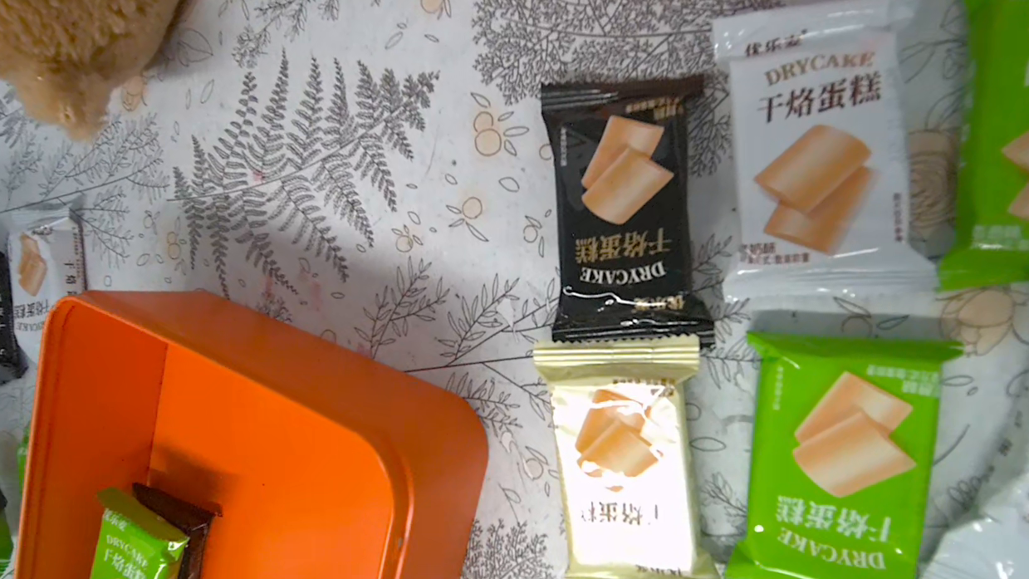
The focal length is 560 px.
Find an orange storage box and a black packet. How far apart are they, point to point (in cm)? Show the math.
Orange storage box: at (200, 400), depth ≈ 27.8 cm
Black packet: at (620, 262), depth ≈ 18.0 cm
Difference across the image ≈ 19.9 cm
Depth difference = 27.8 - 18.0 = 9.8 cm
Distance = √(difference across the image² + depth difference²) = √(19.9² + 9.8²) = 22.2 cm
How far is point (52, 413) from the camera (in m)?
0.245
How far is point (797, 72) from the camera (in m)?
0.159
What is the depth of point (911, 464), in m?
0.151
